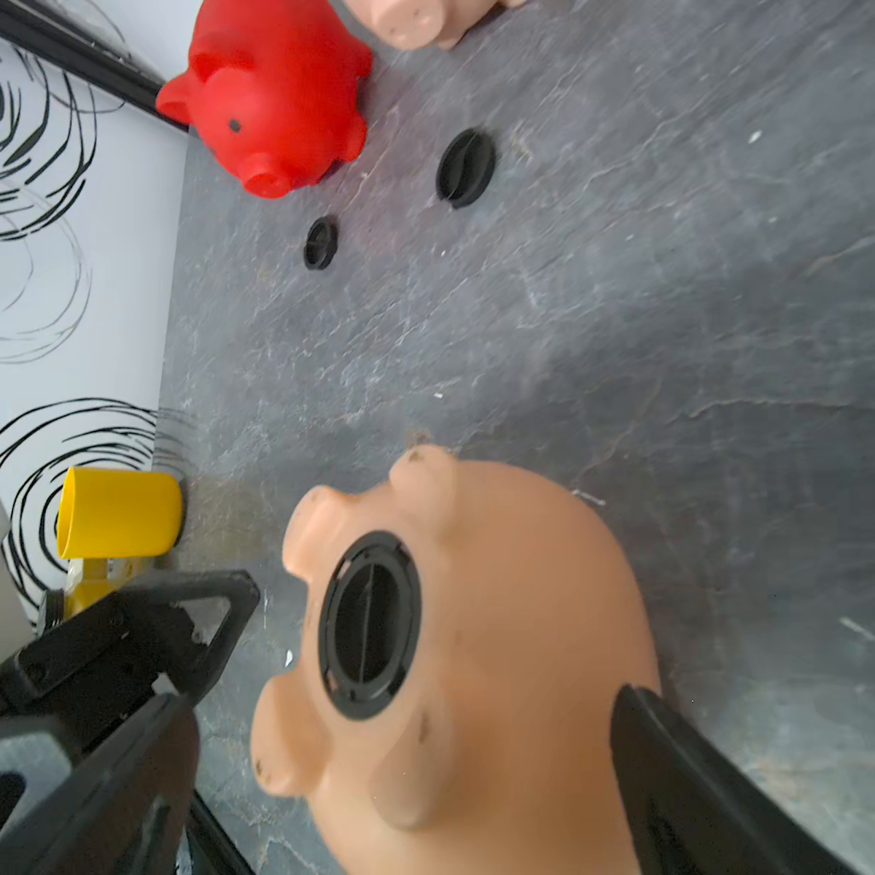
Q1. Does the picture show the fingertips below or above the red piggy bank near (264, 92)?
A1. In the picture, the fingertips are below the red piggy bank near (264, 92).

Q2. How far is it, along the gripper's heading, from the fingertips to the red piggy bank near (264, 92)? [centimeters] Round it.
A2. 27 cm along the approach axis.

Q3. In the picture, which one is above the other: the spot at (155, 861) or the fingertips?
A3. The fingertips appear above the spot at (155, 861) in the picture.

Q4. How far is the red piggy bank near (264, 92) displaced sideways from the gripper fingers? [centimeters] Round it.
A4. 9 cm to the left.

